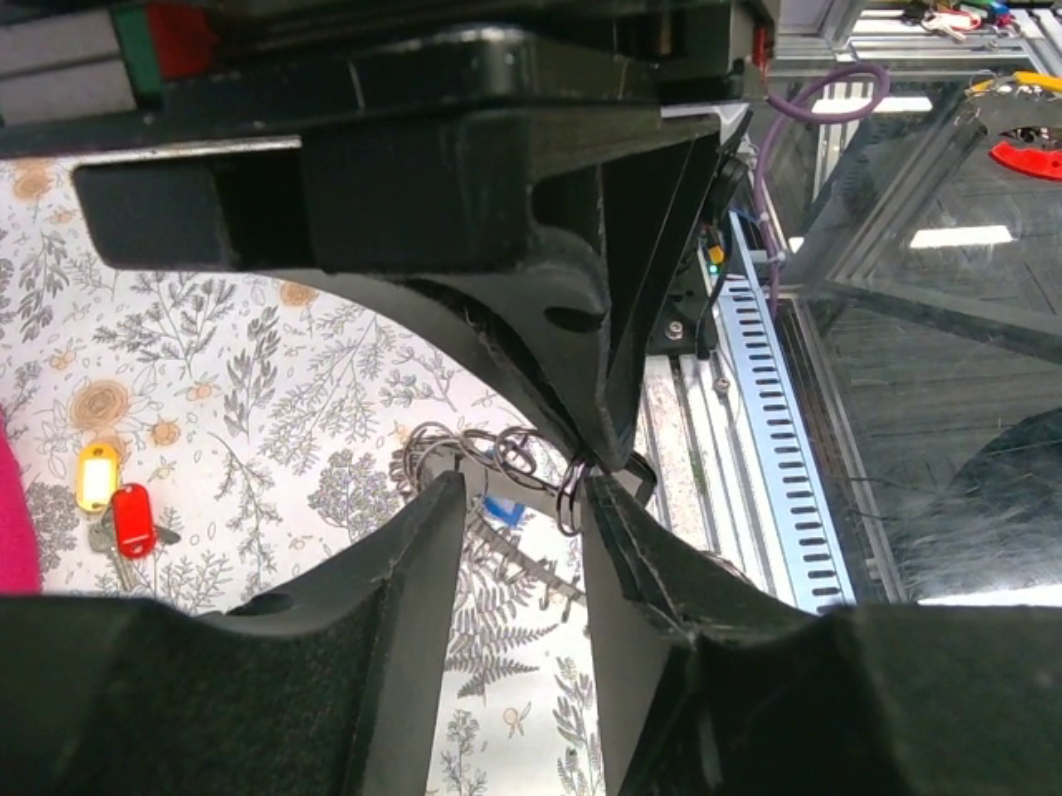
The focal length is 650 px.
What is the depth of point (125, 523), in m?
0.40
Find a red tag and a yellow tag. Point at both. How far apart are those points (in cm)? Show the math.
Red tag: at (135, 526), depth: about 40.4 cm
Yellow tag: at (97, 463), depth: about 42.4 cm
Offset in the image plane: about 5.4 cm
Depth offset = 42.4 - 40.4 = 2.0 cm
Straight-line distance = sqrt(offset in the image plane^2 + depth offset^2) = sqrt(5.4^2 + 2.0^2) = 5.8 cm
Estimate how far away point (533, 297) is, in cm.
8.5
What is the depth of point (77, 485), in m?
0.42
